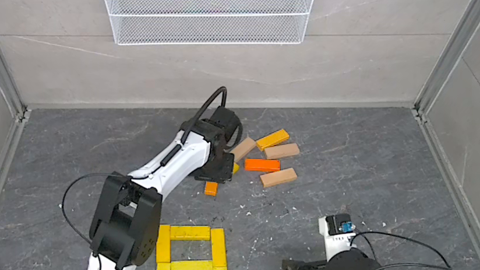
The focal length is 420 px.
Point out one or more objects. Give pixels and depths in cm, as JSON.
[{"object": "lime yellow block long", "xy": [195, 267], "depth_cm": 91.3}, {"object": "lime yellow block short", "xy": [218, 235], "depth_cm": 96.0}, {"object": "tan wooden block", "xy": [283, 150], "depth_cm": 112.7}, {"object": "white wire mesh basket", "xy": [144, 11], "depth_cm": 89.8}, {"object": "amber yellow block", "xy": [278, 136], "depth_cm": 115.8}, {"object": "orange block flat", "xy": [249, 164], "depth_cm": 109.1}]
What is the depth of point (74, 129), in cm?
117.8
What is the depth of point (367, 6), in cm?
102.5
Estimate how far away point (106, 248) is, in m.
0.654
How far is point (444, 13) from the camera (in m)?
1.046
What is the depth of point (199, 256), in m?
0.942
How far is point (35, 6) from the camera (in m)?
1.027
